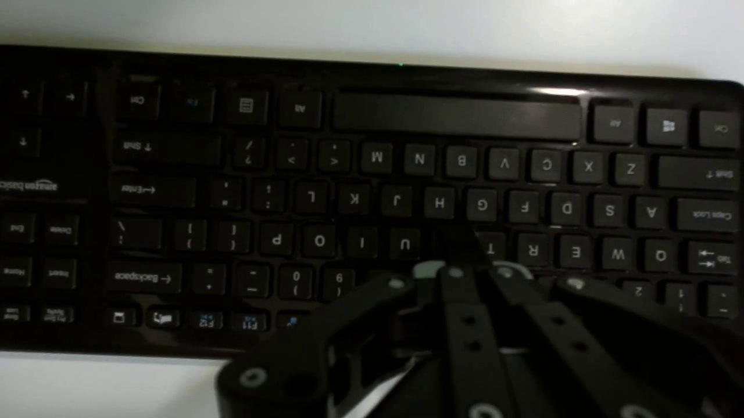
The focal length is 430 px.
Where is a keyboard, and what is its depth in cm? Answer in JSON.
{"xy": [223, 182], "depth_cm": 18.8}
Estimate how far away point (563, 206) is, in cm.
18.8
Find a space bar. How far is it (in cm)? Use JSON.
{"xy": [365, 112], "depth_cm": 18.8}
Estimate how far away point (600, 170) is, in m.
0.189
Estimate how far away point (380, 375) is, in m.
0.117
